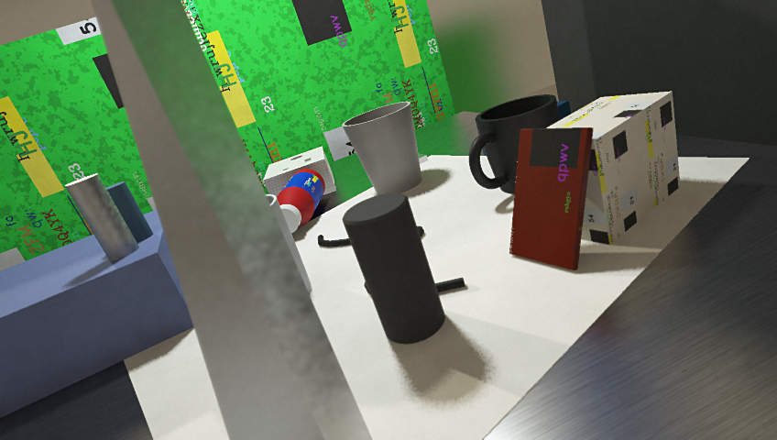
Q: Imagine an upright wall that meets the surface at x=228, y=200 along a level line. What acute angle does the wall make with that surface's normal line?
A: 90 degrees.
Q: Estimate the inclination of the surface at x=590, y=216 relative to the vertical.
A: 0 degrees.
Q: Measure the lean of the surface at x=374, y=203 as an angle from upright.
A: 90 degrees.
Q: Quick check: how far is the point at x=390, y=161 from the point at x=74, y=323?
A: 12.8 inches.
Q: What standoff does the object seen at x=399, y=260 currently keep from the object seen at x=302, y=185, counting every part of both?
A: 8.7 inches.
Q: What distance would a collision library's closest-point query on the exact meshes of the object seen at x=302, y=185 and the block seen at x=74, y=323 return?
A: 3.6 inches.
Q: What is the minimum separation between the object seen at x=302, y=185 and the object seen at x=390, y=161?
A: 2.5 inches.
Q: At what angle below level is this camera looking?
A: 21 degrees.
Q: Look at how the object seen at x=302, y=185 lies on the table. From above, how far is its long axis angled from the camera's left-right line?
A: 88 degrees.
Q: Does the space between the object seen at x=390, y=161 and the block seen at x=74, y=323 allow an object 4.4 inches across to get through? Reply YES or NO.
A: YES.
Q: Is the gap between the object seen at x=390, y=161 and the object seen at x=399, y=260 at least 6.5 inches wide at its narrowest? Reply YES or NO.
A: YES.
